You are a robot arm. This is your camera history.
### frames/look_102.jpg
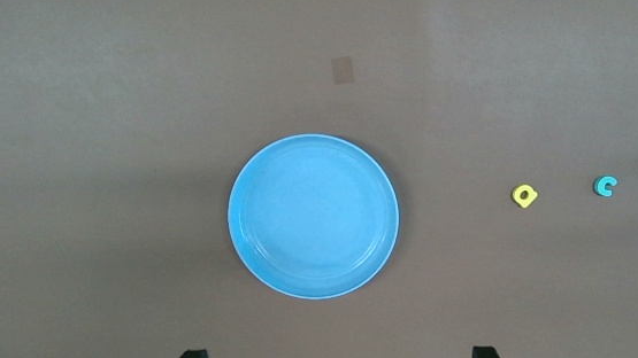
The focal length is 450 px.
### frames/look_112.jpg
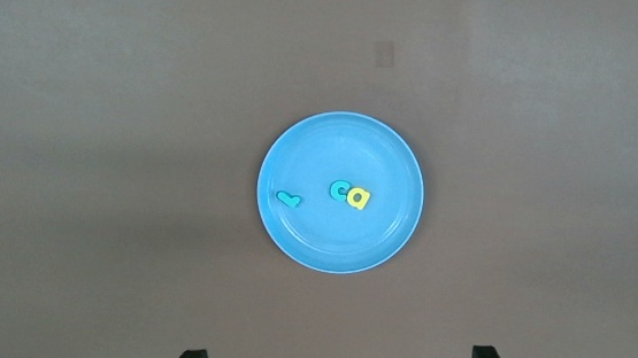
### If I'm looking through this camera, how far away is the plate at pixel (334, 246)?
roughly 56.0 cm

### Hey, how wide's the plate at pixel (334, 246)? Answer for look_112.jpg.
roughly 20.0 cm

